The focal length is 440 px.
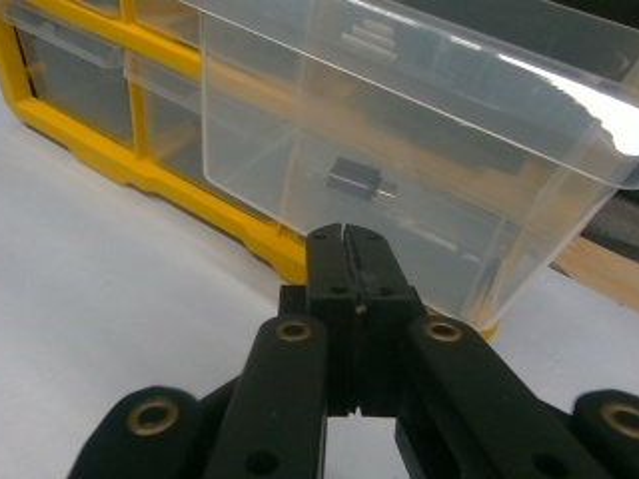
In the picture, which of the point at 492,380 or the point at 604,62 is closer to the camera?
the point at 492,380

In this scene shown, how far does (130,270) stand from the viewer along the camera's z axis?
0.268 metres

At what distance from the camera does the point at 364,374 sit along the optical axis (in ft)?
0.269

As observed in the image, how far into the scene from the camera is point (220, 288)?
272mm

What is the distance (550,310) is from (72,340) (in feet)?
1.020

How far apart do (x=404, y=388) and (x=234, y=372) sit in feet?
0.571

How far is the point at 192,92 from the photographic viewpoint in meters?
0.240

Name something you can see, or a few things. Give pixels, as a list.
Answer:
- clear plastic drawer (436, 128)

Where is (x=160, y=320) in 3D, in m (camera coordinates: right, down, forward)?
(-0.092, 0.047, 0.248)

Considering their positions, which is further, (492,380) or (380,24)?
(380,24)

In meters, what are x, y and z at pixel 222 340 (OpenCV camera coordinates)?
(-0.056, 0.058, 0.247)

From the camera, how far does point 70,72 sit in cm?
29.5

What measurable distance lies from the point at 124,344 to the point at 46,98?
220 mm

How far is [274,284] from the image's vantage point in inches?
11.13

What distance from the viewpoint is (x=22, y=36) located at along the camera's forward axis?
0.978 feet

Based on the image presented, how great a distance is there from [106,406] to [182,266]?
0.096 metres

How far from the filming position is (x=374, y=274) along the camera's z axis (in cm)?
9.0

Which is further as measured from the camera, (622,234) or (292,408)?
(622,234)
